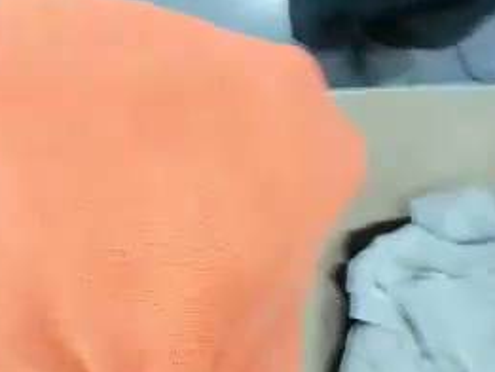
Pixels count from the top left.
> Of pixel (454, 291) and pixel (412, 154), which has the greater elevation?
pixel (454, 291)
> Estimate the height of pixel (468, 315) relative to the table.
0.093 metres
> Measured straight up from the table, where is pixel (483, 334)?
0.097 metres
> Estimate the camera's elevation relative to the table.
0.588 metres
